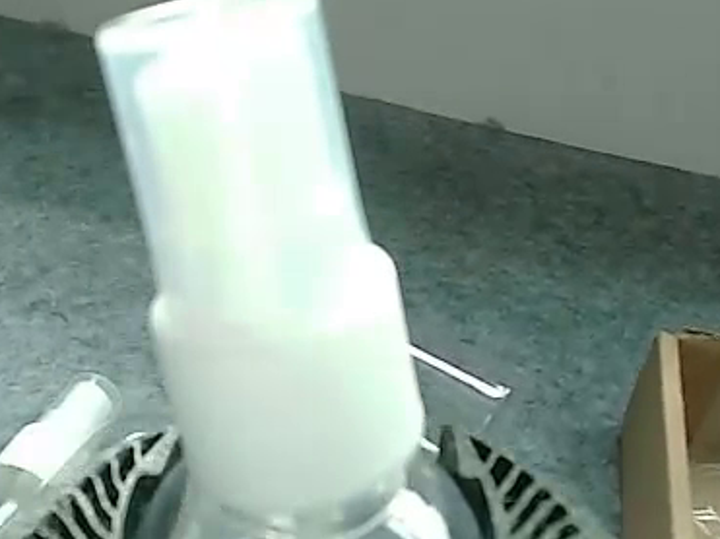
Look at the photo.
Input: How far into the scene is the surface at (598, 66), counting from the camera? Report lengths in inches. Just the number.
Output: 17.2
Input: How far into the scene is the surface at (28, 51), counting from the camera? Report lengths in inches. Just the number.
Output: 18.2
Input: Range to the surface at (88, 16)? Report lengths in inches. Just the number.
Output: 19.0
